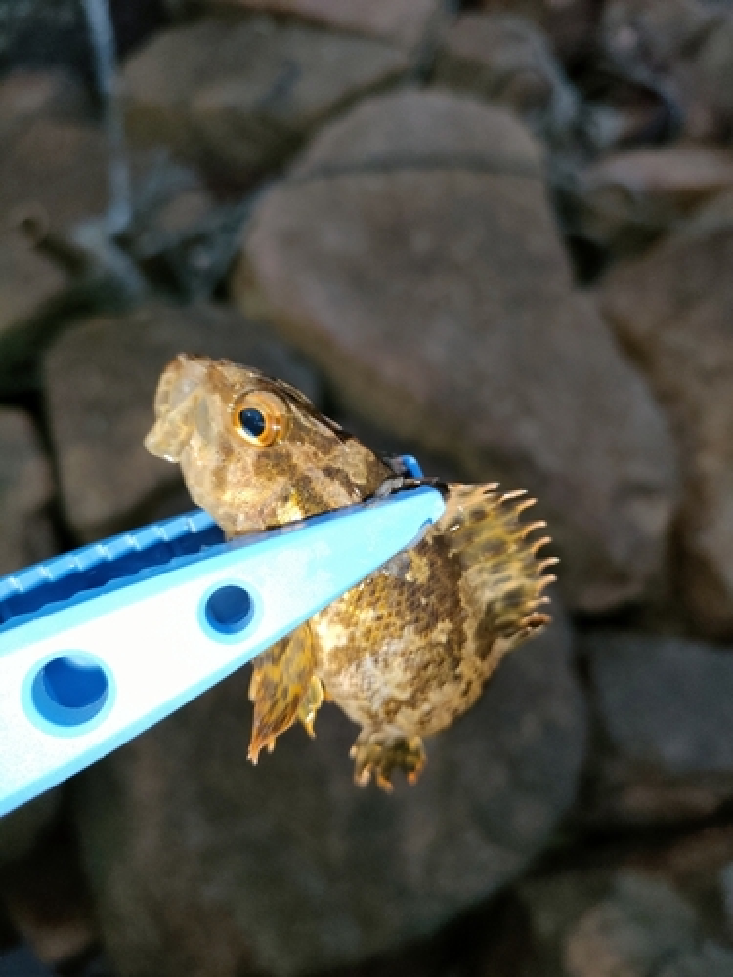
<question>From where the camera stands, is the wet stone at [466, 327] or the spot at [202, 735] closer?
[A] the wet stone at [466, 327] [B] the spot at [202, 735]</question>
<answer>[B] the spot at [202, 735]</answer>
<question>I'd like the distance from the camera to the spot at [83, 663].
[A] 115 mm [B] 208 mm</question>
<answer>[B] 208 mm</answer>
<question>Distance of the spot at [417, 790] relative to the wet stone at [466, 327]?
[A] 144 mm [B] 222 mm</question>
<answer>[B] 222 mm</answer>
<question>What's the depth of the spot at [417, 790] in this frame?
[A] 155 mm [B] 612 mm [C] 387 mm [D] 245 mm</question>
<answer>[C] 387 mm</answer>
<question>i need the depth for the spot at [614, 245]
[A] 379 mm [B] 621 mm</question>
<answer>[B] 621 mm</answer>
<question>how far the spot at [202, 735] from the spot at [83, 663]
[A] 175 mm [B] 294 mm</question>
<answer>[A] 175 mm</answer>
